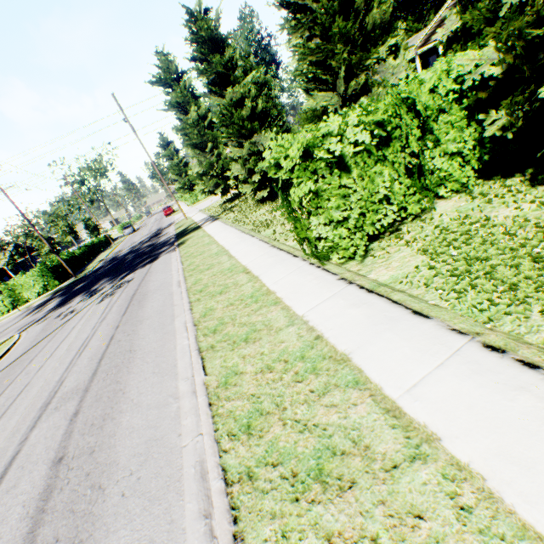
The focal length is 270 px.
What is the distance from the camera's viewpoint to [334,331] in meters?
4.13

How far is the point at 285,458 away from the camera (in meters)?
2.81

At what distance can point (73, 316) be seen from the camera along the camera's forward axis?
42.9 feet

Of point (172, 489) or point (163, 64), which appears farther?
point (163, 64)

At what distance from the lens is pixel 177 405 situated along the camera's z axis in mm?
4430

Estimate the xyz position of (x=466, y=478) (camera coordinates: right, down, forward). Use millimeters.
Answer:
(1492, 1584, 2090)

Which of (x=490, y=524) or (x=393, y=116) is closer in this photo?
(x=490, y=524)

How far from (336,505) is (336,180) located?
481 cm

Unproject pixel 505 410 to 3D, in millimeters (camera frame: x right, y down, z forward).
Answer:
(2024, 1198, 2359)

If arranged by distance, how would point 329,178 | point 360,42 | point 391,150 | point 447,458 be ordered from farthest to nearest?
point 360,42 > point 391,150 > point 329,178 > point 447,458

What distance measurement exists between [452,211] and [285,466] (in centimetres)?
595

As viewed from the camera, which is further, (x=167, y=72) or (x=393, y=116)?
(x=167, y=72)

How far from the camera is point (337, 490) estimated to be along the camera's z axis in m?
2.38

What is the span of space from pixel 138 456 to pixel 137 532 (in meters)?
1.01

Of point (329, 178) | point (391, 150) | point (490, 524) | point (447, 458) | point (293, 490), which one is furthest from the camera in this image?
point (391, 150)

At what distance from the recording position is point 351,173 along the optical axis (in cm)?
534

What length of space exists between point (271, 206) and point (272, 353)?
1208cm

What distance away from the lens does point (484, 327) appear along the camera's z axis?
3133 mm

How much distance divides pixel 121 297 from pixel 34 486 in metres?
8.70

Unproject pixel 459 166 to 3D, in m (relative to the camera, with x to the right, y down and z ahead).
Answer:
(4.51, -2.55, 6.55)

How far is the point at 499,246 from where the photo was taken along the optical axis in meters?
4.21

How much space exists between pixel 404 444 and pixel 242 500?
5.36 feet

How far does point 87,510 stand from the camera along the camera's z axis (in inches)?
136
